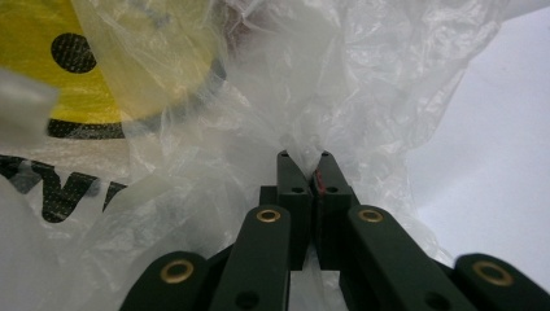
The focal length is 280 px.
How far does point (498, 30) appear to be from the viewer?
0.550ft

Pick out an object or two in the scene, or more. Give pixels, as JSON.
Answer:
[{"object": "crumpled clear plastic bag", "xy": [337, 83]}]

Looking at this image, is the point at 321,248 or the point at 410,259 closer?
the point at 410,259

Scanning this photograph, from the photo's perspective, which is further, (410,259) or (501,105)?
(501,105)

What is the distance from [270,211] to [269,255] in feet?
0.056

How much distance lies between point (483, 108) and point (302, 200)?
0.136 m

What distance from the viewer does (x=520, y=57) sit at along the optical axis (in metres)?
0.159

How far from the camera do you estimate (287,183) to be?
0.085m

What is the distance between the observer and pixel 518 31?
0.168m

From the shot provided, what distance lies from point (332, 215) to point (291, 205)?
0.012 metres

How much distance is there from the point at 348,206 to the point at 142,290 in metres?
0.054

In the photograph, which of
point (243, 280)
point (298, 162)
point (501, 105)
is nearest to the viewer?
point (243, 280)

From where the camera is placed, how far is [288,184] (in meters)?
0.084

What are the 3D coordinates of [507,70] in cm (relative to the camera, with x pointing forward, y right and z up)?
(15.5, 12.9, 4.7)

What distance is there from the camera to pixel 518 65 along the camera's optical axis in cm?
15.6

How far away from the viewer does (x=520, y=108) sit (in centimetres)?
14.5

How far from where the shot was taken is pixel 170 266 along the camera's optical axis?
0.059m

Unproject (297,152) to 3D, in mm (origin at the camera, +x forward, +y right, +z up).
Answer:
(109, 9, 1)
